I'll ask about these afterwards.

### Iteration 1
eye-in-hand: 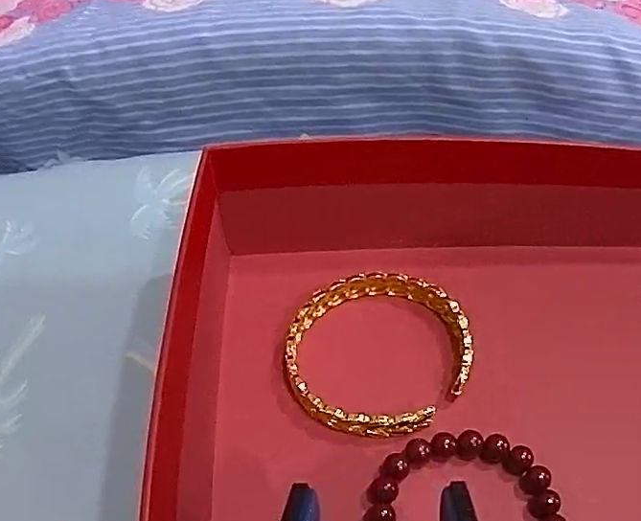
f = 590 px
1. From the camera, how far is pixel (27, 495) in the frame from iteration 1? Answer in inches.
6.1 inches.

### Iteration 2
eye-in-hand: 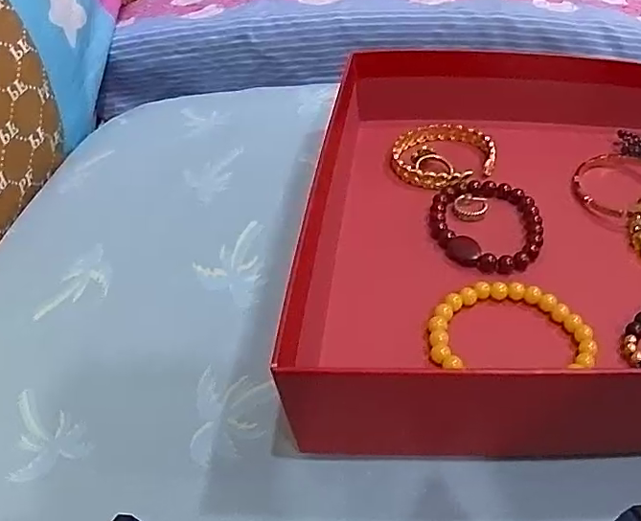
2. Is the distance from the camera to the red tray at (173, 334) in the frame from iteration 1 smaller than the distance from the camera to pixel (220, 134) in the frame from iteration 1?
Yep.
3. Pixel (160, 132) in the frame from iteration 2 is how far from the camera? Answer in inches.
15.9 inches.
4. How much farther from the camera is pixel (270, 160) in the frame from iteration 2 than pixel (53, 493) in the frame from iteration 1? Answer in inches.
7.7 inches.
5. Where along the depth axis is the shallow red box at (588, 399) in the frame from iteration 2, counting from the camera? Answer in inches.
6.2 inches.
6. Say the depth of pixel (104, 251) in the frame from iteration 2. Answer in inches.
12.1 inches.
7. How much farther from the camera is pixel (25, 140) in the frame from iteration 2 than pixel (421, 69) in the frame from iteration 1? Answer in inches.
3.1 inches.
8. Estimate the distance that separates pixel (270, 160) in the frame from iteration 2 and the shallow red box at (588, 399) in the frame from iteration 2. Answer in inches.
9.6 inches.
